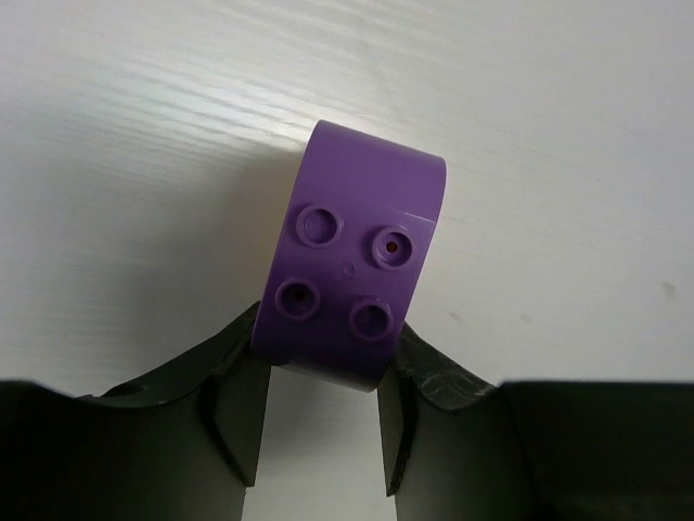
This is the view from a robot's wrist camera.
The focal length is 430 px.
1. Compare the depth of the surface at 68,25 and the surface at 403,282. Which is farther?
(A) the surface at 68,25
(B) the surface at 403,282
A
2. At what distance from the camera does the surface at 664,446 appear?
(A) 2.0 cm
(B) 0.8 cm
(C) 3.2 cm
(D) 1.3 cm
C
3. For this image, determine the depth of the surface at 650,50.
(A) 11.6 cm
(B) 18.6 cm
B
